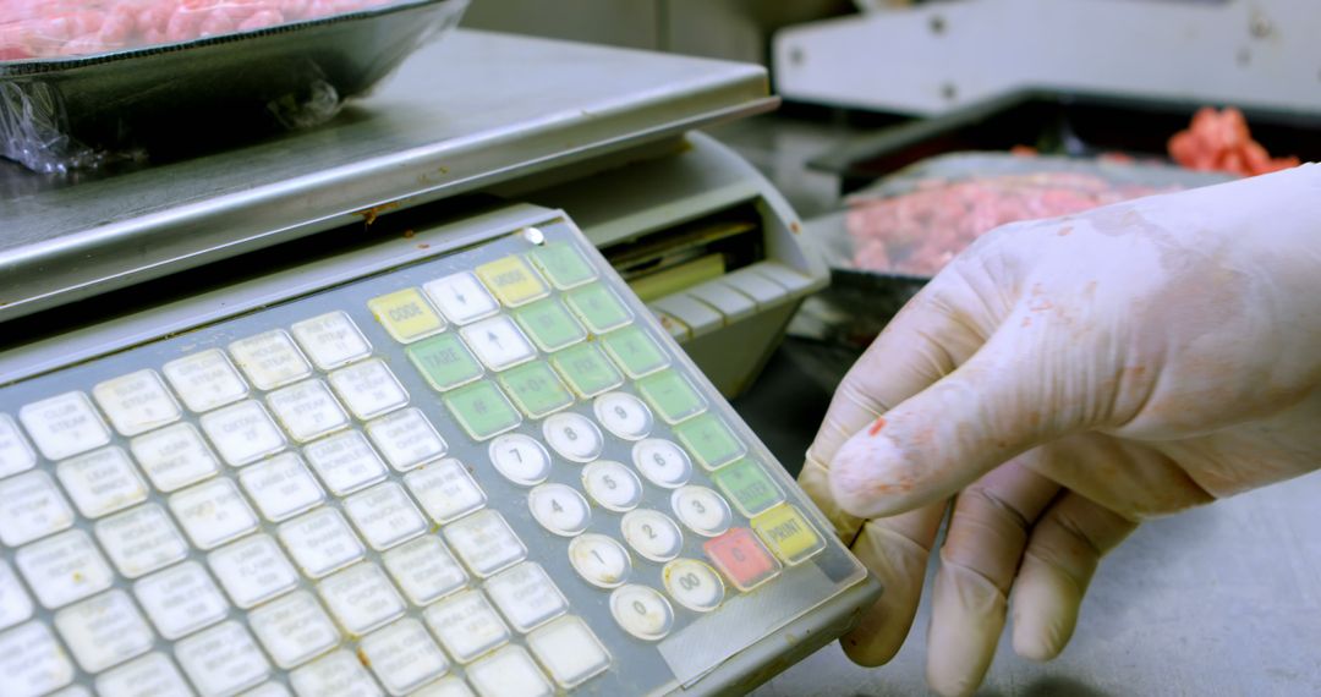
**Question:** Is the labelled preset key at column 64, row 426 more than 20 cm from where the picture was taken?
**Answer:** yep

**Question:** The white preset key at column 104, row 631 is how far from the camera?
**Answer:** 31.1 cm

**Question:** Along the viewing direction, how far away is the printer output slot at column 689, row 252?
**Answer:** 48.1 cm

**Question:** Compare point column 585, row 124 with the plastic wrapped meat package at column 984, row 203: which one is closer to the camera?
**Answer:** point column 585, row 124

